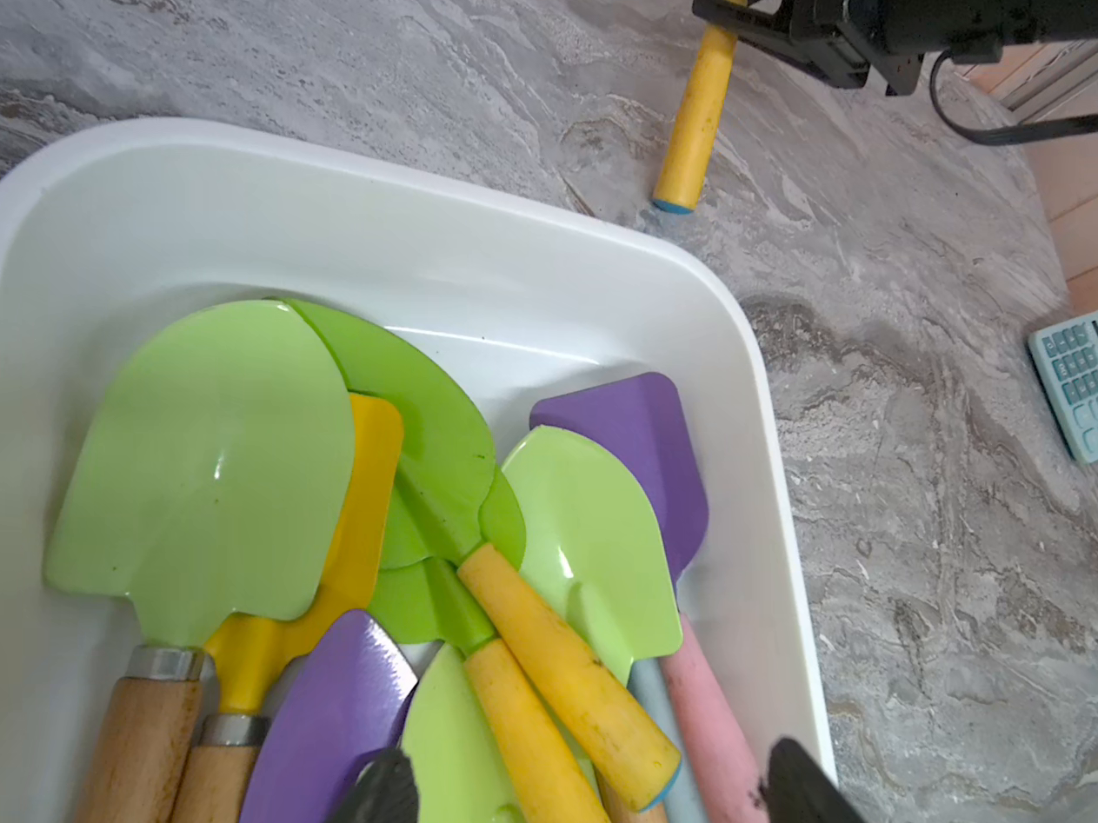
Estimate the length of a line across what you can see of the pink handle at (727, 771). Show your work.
Actual span ≈ 2.3 cm
Opposite edges: (697, 783), (756, 761)
Span in the image = sqrt((756 - 697)^2 + (783 - 761)^2) = 63 px
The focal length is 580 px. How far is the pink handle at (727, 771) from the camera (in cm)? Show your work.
Depth = focal length * actual span / span in the image = 580 * 2.3 / 63 = 21.2 cm
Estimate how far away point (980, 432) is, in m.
0.454
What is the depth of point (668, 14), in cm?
38.7
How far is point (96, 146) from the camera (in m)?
0.144
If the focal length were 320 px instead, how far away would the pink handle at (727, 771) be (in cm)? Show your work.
Depth = focal length * actual span / span in the image = 320 * 2.3 / 63 = 11.7 cm
